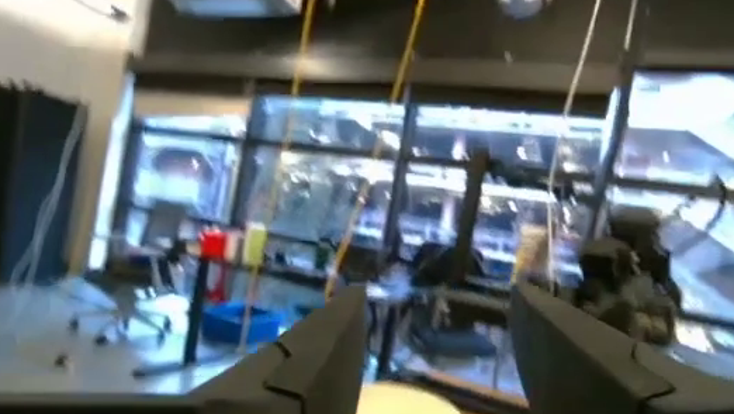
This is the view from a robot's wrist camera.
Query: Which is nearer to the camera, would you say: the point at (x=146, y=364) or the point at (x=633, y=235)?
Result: point at (x=633, y=235)
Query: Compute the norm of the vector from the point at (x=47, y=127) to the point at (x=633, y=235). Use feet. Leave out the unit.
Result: 14.6
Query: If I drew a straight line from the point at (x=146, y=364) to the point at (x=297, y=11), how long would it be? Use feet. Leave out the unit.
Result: 9.5
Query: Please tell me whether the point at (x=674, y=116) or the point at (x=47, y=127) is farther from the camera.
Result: point at (x=47, y=127)
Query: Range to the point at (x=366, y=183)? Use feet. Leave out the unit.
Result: 11.9
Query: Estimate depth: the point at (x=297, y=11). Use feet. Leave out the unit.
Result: 12.7
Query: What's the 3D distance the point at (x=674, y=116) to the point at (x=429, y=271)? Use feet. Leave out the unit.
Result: 6.3
